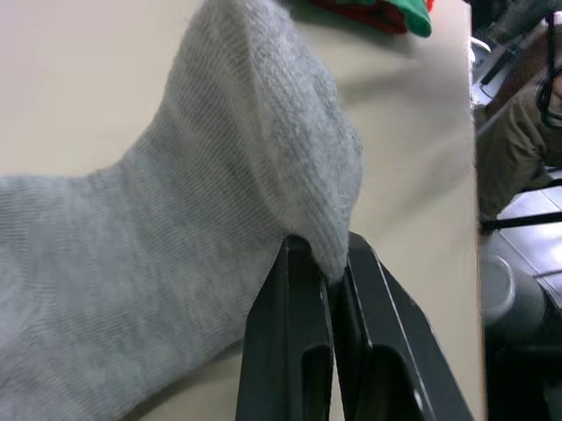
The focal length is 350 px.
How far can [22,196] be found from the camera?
110mm

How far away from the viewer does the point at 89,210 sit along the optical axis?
0.115 m

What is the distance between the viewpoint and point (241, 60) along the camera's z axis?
0.071m

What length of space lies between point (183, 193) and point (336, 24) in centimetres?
25.9

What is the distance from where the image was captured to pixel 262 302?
0.216 ft

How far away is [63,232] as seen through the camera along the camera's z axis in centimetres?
10.9

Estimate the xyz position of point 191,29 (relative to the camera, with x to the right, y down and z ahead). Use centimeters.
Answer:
(-2.1, -4.2, 8.1)

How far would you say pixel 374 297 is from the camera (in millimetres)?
65

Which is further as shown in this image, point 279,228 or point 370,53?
point 370,53

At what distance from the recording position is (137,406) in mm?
98

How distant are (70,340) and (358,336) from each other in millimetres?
82

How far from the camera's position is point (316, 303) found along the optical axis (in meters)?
0.063

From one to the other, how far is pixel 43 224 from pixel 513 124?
1070mm

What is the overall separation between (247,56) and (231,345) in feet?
0.260

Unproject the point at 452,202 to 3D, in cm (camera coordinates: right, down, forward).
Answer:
(10.7, -0.5, 21.4)

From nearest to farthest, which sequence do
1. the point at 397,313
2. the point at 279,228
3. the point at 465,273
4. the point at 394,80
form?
1. the point at 397,313
2. the point at 279,228
3. the point at 465,273
4. the point at 394,80

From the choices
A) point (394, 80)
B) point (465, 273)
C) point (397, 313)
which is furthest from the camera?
point (394, 80)

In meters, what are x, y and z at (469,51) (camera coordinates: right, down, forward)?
(0.190, -0.159, 0.343)

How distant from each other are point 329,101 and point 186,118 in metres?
0.043

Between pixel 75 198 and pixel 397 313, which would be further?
pixel 75 198

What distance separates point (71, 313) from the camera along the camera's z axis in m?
0.099

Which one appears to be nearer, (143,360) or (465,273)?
(143,360)

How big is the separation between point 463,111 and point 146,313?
0.279 m
